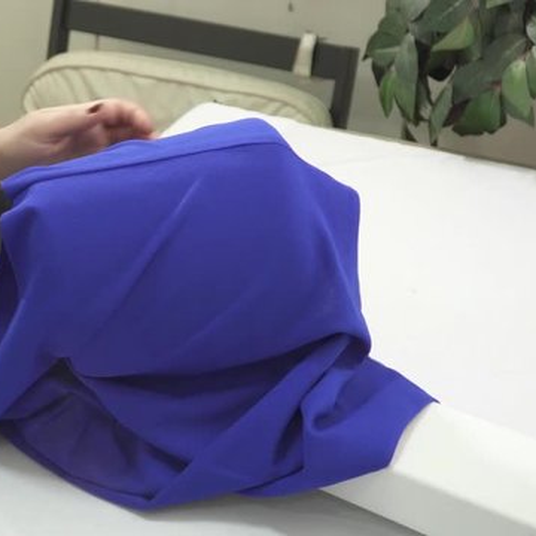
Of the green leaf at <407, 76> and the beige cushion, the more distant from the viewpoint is the beige cushion.
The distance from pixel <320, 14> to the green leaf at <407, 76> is 0.42 meters.
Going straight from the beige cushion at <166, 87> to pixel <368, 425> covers 1.10 meters.
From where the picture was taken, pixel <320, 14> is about 2.12 meters away.
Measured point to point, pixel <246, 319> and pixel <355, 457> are 0.14 meters apart.
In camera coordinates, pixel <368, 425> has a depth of 1.08 meters.
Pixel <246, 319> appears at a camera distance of 1.08 meters.
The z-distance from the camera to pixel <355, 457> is 1.07 meters.
